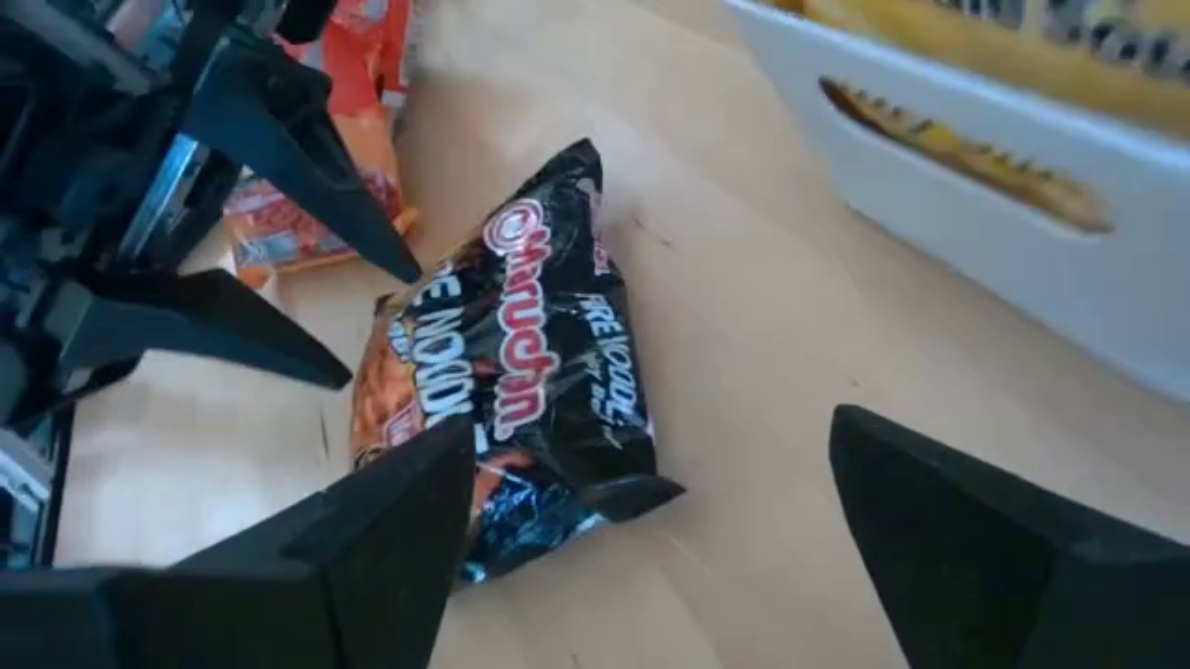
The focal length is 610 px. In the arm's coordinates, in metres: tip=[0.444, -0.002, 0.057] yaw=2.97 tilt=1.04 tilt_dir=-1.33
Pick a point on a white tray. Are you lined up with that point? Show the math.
White tray: pixel (1101, 287)
Going straight down, the gripper lands at: (774, 512)
Offset right in the picture ≈ 0.075 m
Offset up in the picture ≈ 0.021 m
Picture right, in the arm's axes = (cos(yaw), sin(yaw)) = (cos(2.97), sin(2.97)) = (-0.985, 0.171)
Picture up, in the arm's axes = (-sin(yaw), cos(yaw)) = (-0.171, -0.985)
Move = offset right * picture right + offset up * picture up = 0.075 * (-0.985, 0.171) + 0.021 * (-0.171, -0.985) = (-0.077, -0.008) m
Target = tip + move = (0.444, -0.002) + (-0.077, -0.008) = (0.367, -0.010) m
Distance to move = sqrt((-0.077)^2 + (-0.008)^2) = 0.077 m
Lined up (within 0.02 m)? 0.077 >= 0.02, so no
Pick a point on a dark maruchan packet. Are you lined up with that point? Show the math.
Dark maruchan packet: pixel (502, 346)
Going straight down, the gripper lands at: (774, 512)
Offset right in the picture ≈ -0.062 m
Offset up in the picture ≈ 0.051 m
Picture right, in the arm's axes = (cos(yaw), sin(yaw)) = (cos(2.97), sin(2.97)) = (-0.985, 0.171)
Picture up, in the arm's axes = (-sin(yaw), cos(yaw)) = (-0.171, -0.985)
Move = offset right * picture right + offset up * picture up = -0.062 * (-0.985, 0.171) + 0.051 * (-0.171, -0.985) = (0.052, -0.061) m
Target = tip + move = (0.444, -0.002) + (0.052, -0.061) = (0.496, -0.063) m
Distance to move = sqrt(0.052^2 + (-0.061)^2) = 0.080 m
Lined up (within 0.02 m)? 0.080 >= 0.02, so no
